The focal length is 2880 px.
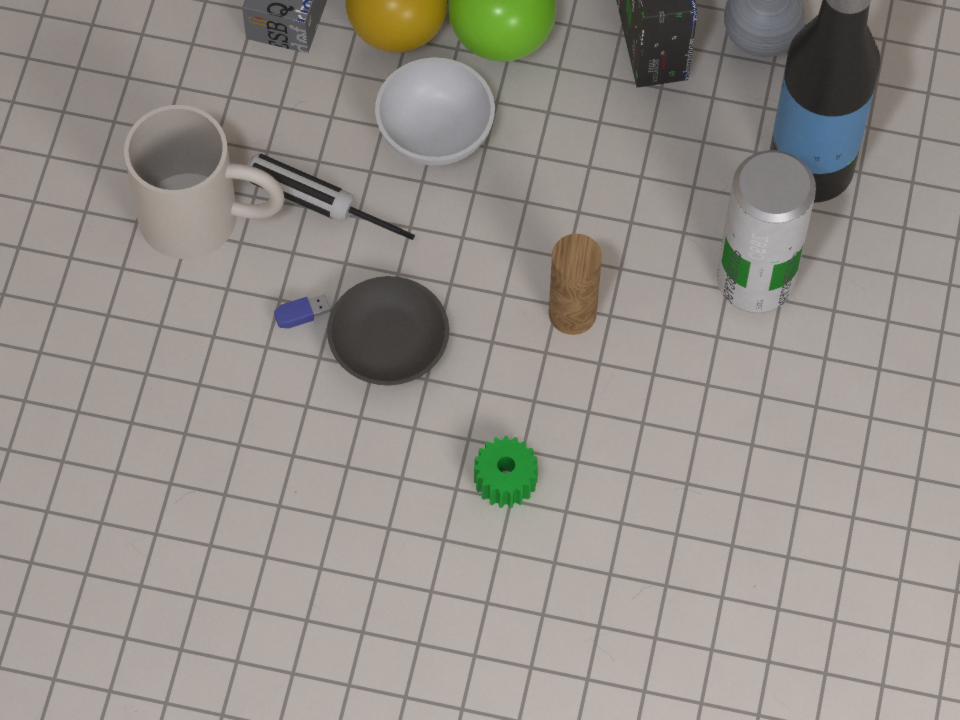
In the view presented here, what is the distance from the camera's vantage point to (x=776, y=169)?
6.006 feet

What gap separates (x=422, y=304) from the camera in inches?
75.87

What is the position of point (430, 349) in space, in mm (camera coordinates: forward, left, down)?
(1915, 33, -7)

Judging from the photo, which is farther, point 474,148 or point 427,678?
point 474,148

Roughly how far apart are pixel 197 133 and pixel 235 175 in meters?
0.052

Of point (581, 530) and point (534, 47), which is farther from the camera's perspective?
point (534, 47)

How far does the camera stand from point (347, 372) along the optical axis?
75.39 inches

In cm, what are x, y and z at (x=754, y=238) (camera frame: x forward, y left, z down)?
(184.2, -17.6, -7.8)

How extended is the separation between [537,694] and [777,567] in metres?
0.178

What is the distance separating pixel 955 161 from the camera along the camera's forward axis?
1988mm

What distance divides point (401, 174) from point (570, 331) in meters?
0.168

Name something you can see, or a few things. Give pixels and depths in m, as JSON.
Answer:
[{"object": "screwdriver", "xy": [316, 193], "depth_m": 1.950}, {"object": "cylinder", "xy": [574, 283], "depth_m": 1.861}]

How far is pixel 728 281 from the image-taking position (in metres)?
1.913

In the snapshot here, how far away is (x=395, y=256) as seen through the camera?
6.409 ft

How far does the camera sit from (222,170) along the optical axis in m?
1.884

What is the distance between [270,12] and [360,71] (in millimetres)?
77

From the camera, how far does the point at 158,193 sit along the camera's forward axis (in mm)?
1873
